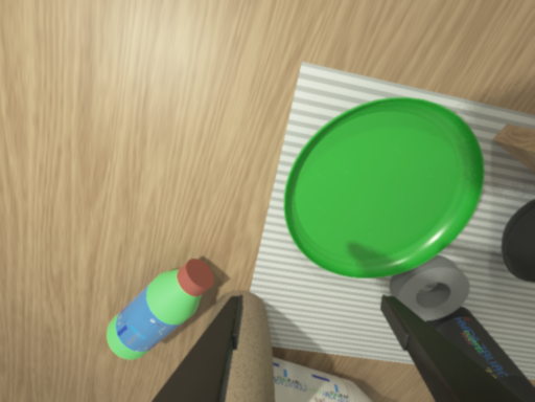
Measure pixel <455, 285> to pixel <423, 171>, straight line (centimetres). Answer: ~11.7 cm
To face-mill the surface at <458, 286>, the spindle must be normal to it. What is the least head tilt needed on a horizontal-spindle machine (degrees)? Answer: ~90°
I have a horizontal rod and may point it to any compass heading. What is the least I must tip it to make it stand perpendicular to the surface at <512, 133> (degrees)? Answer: ~0°
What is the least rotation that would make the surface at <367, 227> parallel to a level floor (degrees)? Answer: ~0°
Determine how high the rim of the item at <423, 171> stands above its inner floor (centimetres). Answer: ~1.5 cm
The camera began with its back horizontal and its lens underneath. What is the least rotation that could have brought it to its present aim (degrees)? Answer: ~25°
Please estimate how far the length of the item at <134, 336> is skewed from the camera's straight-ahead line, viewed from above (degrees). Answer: ~46°
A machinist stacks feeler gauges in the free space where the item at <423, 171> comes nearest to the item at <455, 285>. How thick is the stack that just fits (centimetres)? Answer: ~0.9 cm
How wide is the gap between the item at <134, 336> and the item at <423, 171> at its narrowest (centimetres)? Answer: ~8.1 cm
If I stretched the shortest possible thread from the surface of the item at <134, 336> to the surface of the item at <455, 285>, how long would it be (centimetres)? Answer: ~17.2 cm
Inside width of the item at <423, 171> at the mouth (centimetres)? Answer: ~15.2 cm
